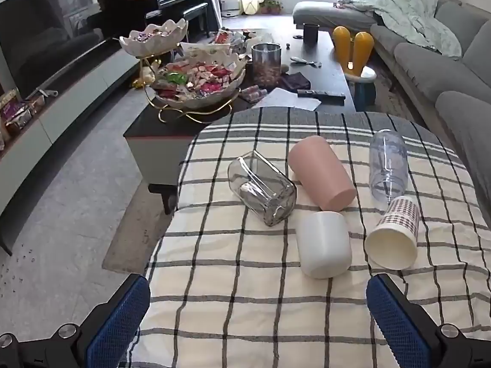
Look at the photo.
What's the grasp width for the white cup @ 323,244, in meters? About 0.063 m
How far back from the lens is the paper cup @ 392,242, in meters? About 0.300 m
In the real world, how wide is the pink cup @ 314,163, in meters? About 0.068 m
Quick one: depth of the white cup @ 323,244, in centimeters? About 29.7 cm
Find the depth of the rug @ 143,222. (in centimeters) About 99.9 cm
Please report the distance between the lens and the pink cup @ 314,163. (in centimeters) About 37.6 cm
